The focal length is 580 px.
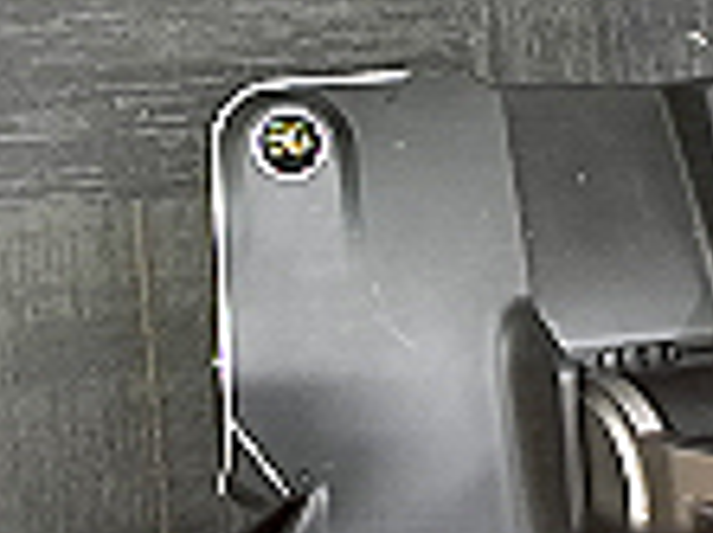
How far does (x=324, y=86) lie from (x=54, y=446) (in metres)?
0.483

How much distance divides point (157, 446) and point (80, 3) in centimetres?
50.1

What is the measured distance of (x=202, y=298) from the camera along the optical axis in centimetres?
66.5

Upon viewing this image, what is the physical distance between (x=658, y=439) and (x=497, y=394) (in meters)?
0.113

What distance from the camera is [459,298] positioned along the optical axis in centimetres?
41.9

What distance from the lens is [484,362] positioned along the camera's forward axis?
412 millimetres

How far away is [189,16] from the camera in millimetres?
683

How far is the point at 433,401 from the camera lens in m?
0.402

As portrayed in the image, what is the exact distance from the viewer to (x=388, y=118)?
0.440 metres

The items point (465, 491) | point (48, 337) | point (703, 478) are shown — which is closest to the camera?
point (703, 478)

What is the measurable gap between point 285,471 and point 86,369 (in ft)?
1.167

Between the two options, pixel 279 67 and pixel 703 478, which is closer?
pixel 703 478

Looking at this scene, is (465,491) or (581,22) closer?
(465,491)

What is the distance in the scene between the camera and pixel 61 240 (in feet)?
2.125

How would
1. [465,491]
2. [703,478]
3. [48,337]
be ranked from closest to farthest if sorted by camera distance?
[703,478] → [465,491] → [48,337]

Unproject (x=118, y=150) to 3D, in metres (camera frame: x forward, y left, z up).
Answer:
(0.663, 0.264, 0.129)

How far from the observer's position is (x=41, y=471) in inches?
24.78

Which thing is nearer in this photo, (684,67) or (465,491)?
(465,491)

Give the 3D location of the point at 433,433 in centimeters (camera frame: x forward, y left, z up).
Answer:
(39.7, -5.4, -11.7)

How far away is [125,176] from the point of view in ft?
2.172

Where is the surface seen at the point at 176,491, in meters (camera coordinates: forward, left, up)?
(0.646, 0.197, -0.249)

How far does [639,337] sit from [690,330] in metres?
0.049

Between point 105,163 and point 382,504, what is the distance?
48.7 cm
